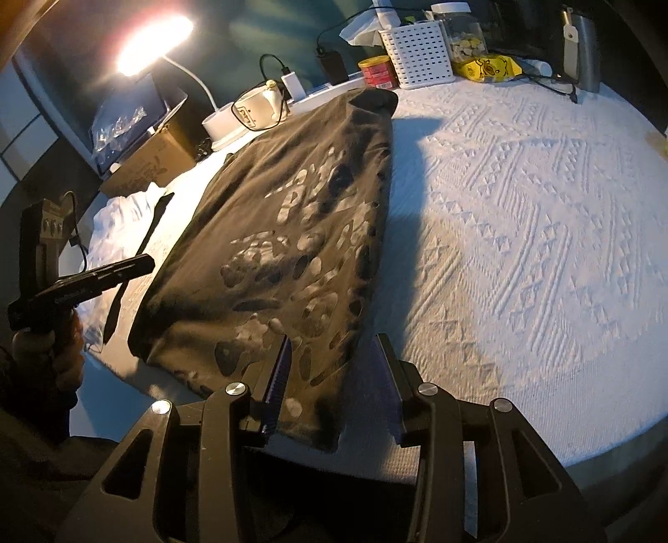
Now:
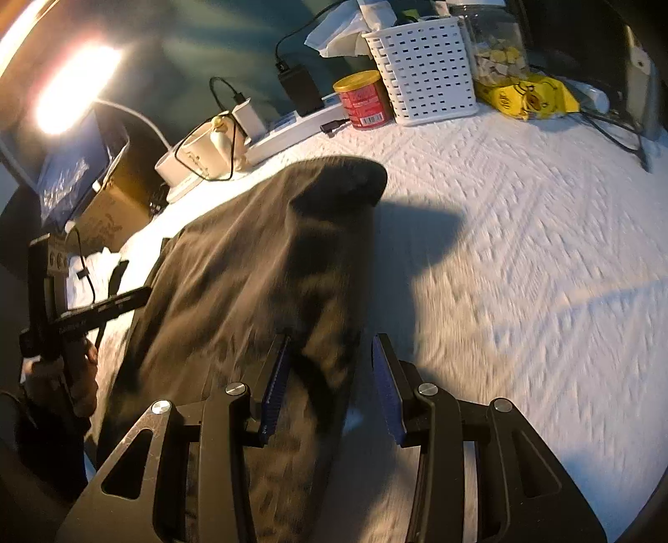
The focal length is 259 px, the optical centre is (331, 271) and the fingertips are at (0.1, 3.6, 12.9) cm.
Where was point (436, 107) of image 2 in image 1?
[426, 77]
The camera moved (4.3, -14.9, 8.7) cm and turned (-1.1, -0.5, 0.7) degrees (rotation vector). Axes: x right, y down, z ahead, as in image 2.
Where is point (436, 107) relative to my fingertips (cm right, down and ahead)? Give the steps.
Match in image 1: (426, 77)
Lens distortion: too large to triangulate
Estimated depth ~ 21.4 cm
Right of the camera ~ 11.0 cm
Down from the camera ~ -17.1 cm
Offset = (right, down, depth) - fingertips = (11.0, -17.1, 21.4) - (0.1, 3.6, 12.9) = (10.9, -20.7, 8.5) cm
Would the fingertips close on that exact spot? no
